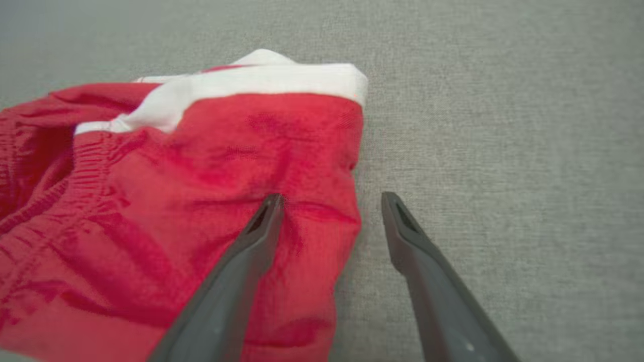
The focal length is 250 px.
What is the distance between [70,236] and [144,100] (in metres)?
0.067

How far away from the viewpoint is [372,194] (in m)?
0.118

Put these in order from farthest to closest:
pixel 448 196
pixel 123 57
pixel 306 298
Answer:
pixel 123 57, pixel 448 196, pixel 306 298

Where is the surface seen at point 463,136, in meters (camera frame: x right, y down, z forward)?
(0.070, -0.022, 0.122)

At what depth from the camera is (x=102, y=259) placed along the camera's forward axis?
98 mm

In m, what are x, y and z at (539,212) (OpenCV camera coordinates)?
(0.093, 0.014, 0.104)

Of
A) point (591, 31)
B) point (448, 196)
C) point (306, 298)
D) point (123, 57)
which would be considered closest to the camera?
point (306, 298)

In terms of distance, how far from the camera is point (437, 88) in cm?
13.6

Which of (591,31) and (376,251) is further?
(591,31)

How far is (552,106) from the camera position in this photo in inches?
4.79

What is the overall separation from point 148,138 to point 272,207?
0.071m

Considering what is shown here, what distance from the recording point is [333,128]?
9.6 centimetres

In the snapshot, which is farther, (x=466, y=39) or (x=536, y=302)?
(x=466, y=39)

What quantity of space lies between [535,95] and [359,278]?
5.14 inches

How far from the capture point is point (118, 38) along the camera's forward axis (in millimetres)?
221

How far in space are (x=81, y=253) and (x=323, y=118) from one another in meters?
0.113

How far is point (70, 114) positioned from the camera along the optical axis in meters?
0.120

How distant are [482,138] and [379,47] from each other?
0.278 feet

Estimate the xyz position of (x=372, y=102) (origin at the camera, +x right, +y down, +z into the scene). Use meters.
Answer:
(0.028, -0.044, 0.139)

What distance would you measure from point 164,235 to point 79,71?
224 mm

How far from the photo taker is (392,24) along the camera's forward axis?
16.4 cm

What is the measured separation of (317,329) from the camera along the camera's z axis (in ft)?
0.301

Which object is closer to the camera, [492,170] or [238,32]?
[492,170]
